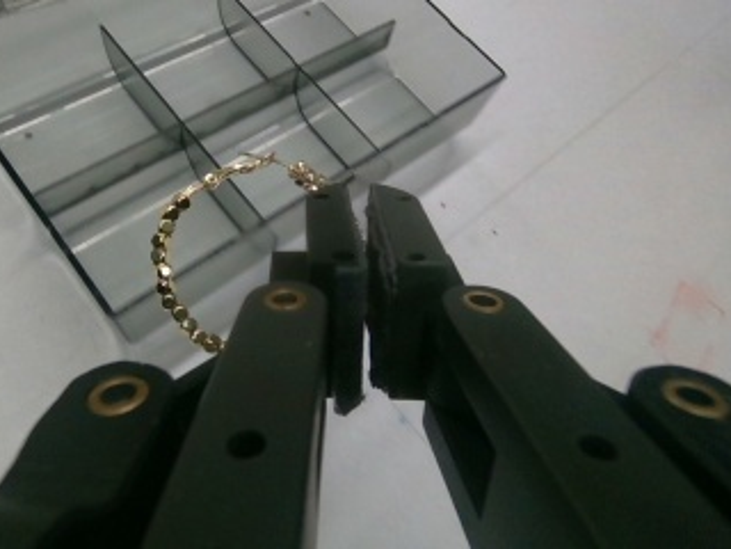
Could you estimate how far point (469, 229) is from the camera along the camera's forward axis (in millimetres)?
230

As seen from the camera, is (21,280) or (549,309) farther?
(549,309)

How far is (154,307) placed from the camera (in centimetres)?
15.0

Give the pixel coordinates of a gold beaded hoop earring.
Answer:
[170, 257]

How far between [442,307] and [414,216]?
2.7 cm

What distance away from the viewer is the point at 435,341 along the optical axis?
0.283 ft

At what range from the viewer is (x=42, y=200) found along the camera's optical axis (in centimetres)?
16.5

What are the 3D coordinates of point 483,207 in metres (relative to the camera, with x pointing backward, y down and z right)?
(-0.238, -0.032, 0.054)

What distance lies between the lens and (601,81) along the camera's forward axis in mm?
297

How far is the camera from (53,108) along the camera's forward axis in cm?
19.9

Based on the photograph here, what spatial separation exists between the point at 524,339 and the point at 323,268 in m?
0.036

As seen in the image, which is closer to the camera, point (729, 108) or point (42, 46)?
point (42, 46)

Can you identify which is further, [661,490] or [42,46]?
[42,46]

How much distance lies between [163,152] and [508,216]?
0.157 metres

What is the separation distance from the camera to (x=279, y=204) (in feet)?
0.690

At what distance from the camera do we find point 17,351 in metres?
0.160

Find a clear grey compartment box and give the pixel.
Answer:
(46, 126)

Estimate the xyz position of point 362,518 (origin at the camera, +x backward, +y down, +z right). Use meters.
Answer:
(-0.170, 0.084, -0.001)

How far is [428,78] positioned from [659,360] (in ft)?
0.548
